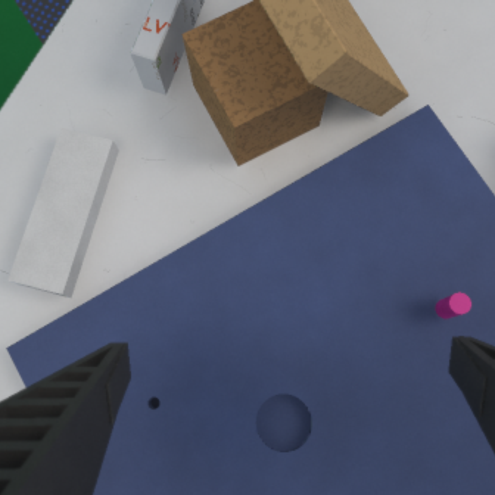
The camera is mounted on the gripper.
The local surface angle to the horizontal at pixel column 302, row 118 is 90 degrees.
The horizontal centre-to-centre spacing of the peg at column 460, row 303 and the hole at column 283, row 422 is 3.3 inches.
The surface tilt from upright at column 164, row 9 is 89 degrees.
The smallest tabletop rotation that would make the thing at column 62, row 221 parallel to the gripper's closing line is 75 degrees.
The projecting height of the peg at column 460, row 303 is 0.7 inches.
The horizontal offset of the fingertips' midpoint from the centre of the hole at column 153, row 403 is 2.1 inches.
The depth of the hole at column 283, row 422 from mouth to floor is 0.2 inches.
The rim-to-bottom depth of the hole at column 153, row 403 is 0.3 inches.
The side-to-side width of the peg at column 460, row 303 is 0.3 inches.
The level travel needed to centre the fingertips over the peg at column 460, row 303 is 2.9 inches.
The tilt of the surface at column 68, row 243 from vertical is 89 degrees.
